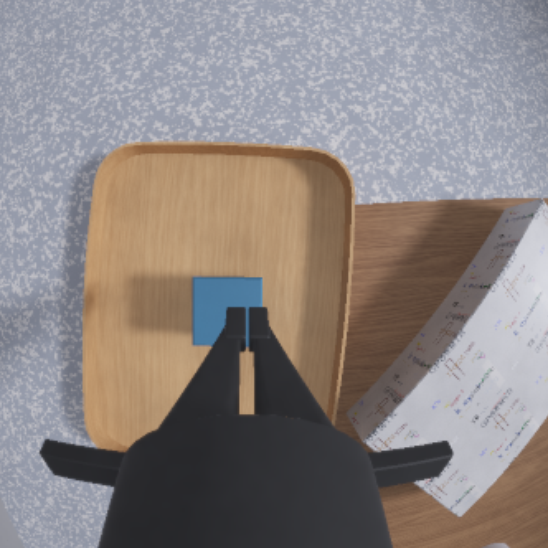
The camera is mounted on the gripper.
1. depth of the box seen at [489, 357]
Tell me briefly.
From the lens, the box seen at [489, 357] is about 18.9 cm away.
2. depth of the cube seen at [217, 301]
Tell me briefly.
From the lens, the cube seen at [217, 301] is about 18.9 cm away.
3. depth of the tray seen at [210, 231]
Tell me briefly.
From the lens, the tray seen at [210, 231] is about 22.8 cm away.
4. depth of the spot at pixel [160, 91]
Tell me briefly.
From the lens, the spot at pixel [160, 91] is about 23.0 cm away.
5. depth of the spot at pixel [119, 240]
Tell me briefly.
From the lens, the spot at pixel [119, 240] is about 22.6 cm away.
